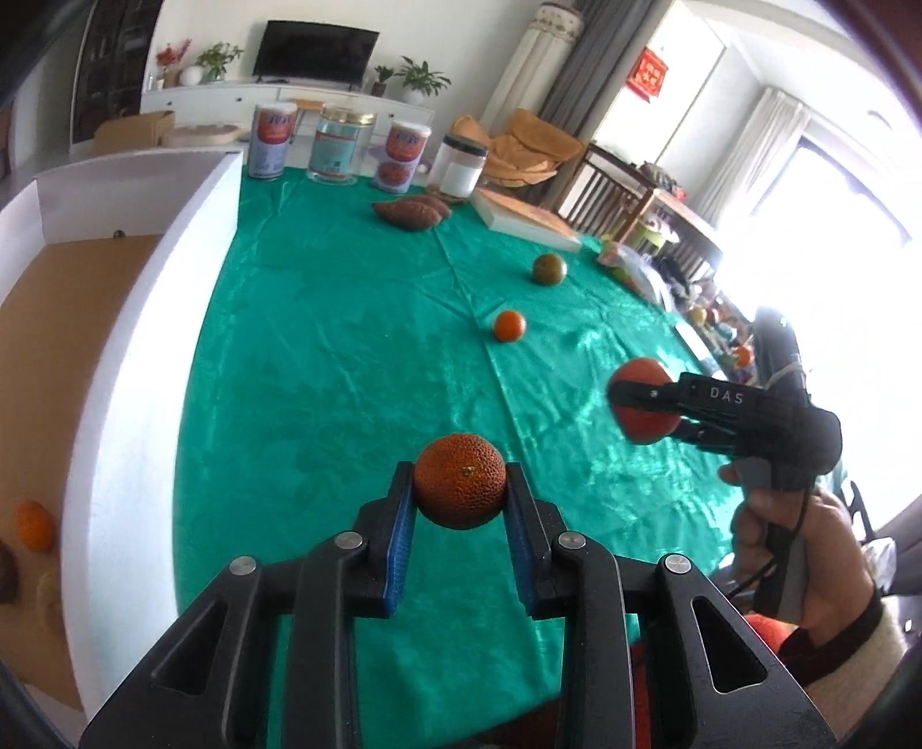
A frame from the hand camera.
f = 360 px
The real-world width of the orange-brown fruit seen at (459, 474) is close to 0.028 m.
When the white jar seen at (459, 165) and the orange-brown fruit seen at (459, 474) are compared by camera distance, the farther is the white jar.
Relative to the camera, the dark brown fruit seen at (414, 216) sits at a depth of 0.435 m.
